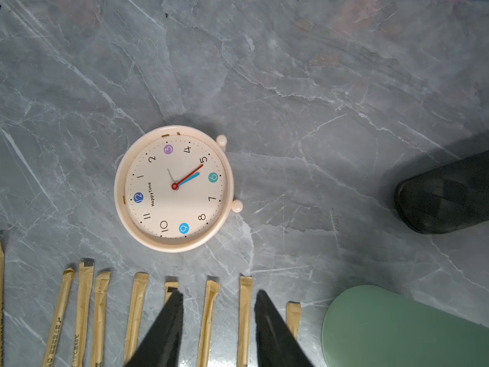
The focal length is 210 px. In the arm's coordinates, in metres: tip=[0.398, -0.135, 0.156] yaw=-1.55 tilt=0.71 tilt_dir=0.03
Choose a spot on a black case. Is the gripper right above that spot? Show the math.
Black case: at (431, 207)
Spot straight below the gripper: (222, 263)
Offset right in the picture ≈ 0.209 m
Offset up in the picture ≈ 0.054 m
Picture right, in the arm's axes = (cos(yaw), sin(yaw)) = (cos(-1.55), sin(-1.55)) = (0.021, -1.000)
Picture up, in the arm's axes = (-sin(yaw), cos(yaw)) = (1.000, 0.021)
Move = offset right * picture right + offset up * picture up = 0.209 * (0.021, -1.000) + 0.054 * (1.000, 0.021) = (0.058, -0.208) m
Goal = tip + move = (0.398, -0.135) + (0.058, -0.208) = (0.456, -0.343) m
Distance to move = sqrt(0.058^2 + (-0.208)^2) = 0.216 m
Lined up (within 0.02 m)? 0.216 >= 0.02, so no
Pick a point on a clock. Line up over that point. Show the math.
Clock: at (174, 202)
Spot straight below the gripper: (222, 263)
Offset right in the picture ≈ -0.049 m
Offset up in the picture ≈ 0.061 m
Picture right, in the arm's axes = (cos(yaw), sin(yaw)) = (cos(-1.55), sin(-1.55)) = (0.021, -1.000)
Picture up, in the arm's axes = (-sin(yaw), cos(yaw)) = (1.000, 0.021)
Move = offset right * picture right + offset up * picture up = -0.049 * (0.021, -1.000) + 0.061 * (1.000, 0.021) = (0.060, 0.050) m
Goal = tip + move = (0.398, -0.135) + (0.060, 0.050) = (0.458, -0.085) m
Distance to move = sqrt(0.060^2 + 0.050^2) = 0.078 m
Lined up before moving (within 0.02 m)? 0.078 >= 0.02, so no
